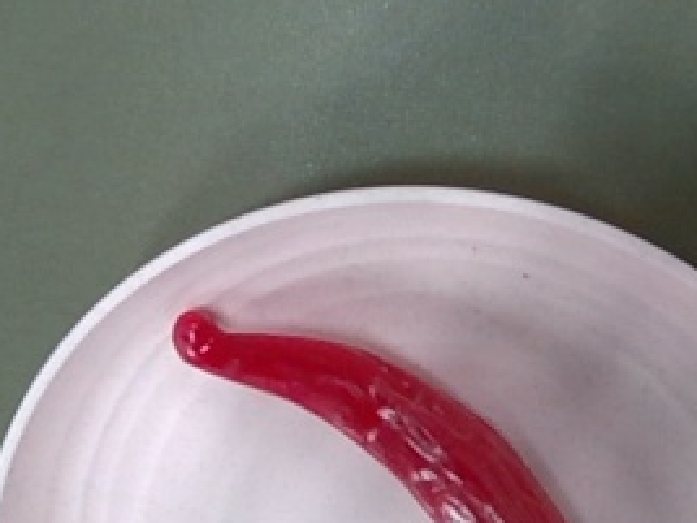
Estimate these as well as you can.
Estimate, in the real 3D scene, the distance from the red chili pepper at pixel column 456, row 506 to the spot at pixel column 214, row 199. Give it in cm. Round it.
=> 9
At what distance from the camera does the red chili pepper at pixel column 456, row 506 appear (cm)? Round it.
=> 21
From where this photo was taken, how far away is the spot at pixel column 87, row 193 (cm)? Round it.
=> 23
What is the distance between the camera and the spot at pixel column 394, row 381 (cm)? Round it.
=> 21
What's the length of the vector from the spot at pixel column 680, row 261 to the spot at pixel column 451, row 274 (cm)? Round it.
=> 5
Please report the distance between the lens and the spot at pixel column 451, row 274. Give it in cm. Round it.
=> 21
